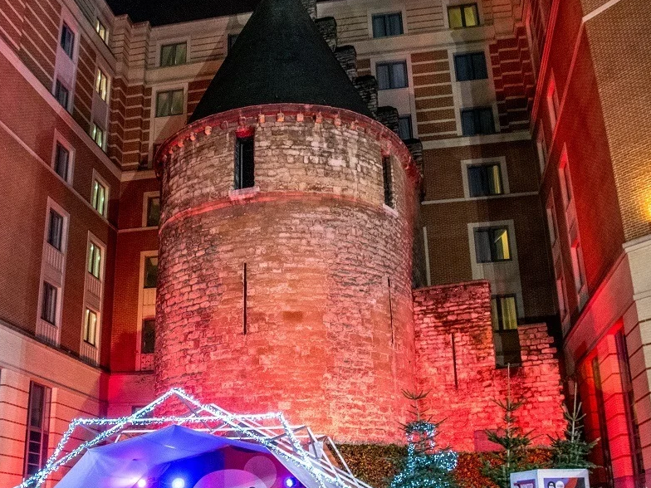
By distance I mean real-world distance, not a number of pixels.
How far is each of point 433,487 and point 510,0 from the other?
22.9 metres

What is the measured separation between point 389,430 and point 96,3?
2109cm

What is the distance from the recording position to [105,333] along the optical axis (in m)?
26.8

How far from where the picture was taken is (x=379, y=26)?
102 ft

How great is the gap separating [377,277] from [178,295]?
521 cm

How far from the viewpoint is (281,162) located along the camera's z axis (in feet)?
63.8

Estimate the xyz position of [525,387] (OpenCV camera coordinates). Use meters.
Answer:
(5.49, 3.97, 21.31)

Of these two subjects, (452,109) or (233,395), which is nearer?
(233,395)

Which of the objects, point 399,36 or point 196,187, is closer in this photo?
point 196,187

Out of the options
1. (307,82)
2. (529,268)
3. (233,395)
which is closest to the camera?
(233,395)

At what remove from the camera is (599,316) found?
18390 millimetres

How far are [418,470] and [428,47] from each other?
70.9 ft

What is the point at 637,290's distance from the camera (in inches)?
604

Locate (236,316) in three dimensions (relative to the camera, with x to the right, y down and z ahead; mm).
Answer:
(-2184, 1777, 18277)

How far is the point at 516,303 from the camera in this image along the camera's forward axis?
2588cm

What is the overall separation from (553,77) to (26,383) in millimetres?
17548

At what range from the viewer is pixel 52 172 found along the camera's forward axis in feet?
77.4

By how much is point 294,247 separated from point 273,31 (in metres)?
7.78

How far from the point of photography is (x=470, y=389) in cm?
2118

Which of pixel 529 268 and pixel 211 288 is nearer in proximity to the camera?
pixel 211 288

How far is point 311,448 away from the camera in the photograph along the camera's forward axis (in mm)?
13666

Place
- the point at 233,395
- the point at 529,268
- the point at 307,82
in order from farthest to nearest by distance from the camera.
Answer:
the point at 529,268
the point at 307,82
the point at 233,395

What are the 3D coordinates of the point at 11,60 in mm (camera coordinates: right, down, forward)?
(-9274, -5441, 21700)
